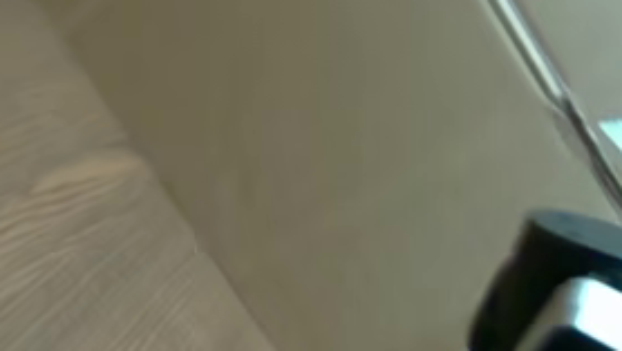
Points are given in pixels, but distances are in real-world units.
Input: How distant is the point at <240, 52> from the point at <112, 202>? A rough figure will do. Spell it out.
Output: twenty-three centimetres
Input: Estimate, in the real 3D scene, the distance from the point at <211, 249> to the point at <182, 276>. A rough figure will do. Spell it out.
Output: ten centimetres
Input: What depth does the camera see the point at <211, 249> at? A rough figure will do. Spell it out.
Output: ninety-two centimetres
